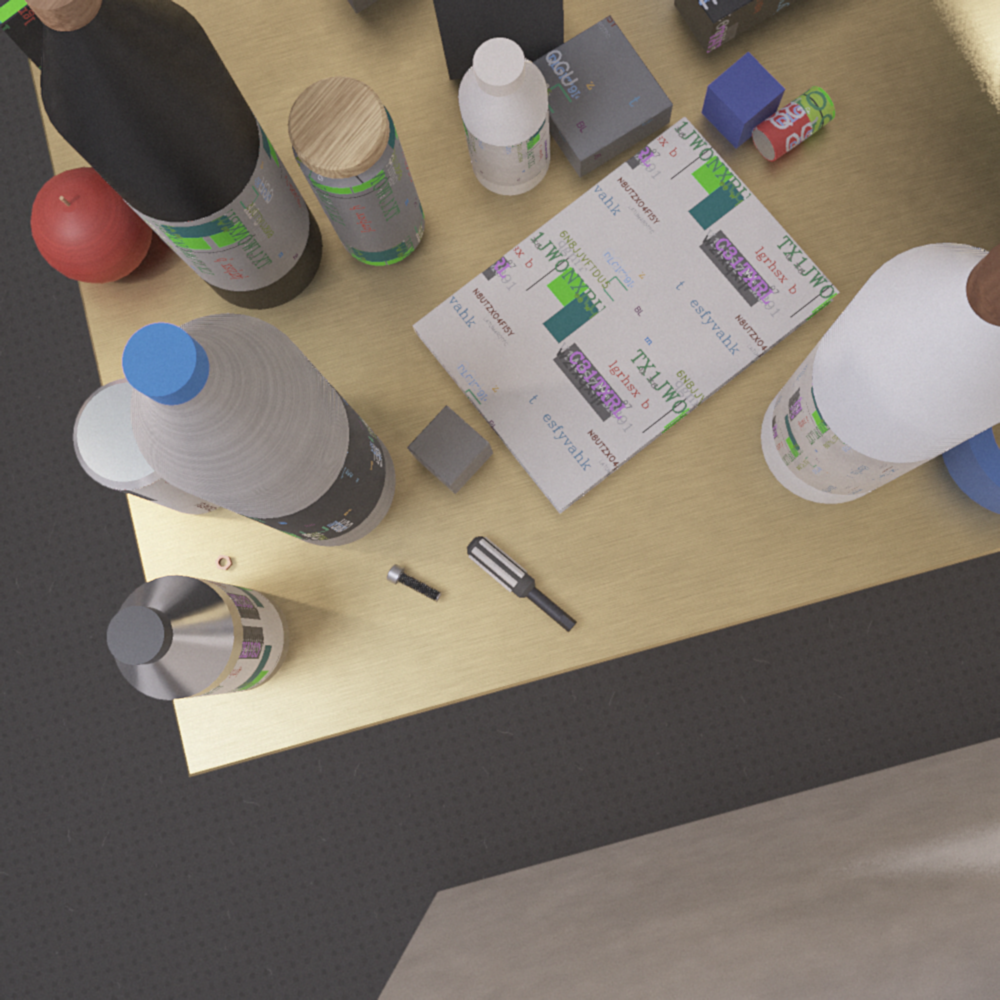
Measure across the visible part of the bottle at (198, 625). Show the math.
Physical span ≈ 6.5 cm
Edge pixels: (198, 578), (198, 696)
Apparent span = 696 - 578 = 118 px
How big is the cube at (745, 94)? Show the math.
Physical span ≈ 4.8 cm
Edge pixels: (714, 125), (768, 73)
Apparent span = √((768 - 714)² + (125 - 73)²) = 75 px
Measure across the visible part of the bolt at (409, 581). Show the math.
Physical span ≈ 3.7 cm
Edge pixels: (389, 571), (440, 596)
Apparent span = √((440 - 389)² + (596 - 571)²) = 57 px
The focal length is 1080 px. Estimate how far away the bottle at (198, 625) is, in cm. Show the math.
Depth = focal length · physical span / apparent span = 1080 · 6.5 / 118 = 59.5 cm
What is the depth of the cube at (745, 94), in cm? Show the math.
Depth = focal length · physical span / apparent span = 1080 · 4.8 / 75 = 69.1 cm
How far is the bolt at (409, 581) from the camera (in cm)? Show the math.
Depth = focal length · physical span / apparent span = 1080 · 3.7 / 57 = 70.1 cm
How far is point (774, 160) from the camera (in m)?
0.735
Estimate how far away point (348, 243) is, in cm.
72.1
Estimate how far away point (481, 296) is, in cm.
72.8
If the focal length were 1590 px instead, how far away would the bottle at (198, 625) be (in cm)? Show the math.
Depth = focal length · physical span / apparent span = 1590 · 6.5 / 118 = 87.6 cm
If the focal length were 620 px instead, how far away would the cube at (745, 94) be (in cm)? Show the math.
Depth = focal length · physical span / apparent span = 620 · 4.8 / 75 = 39.7 cm
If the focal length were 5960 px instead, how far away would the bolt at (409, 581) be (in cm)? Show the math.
Depth = focal length · physical span / apparent span = 5960 · 3.7 / 57 = 386.9 cm
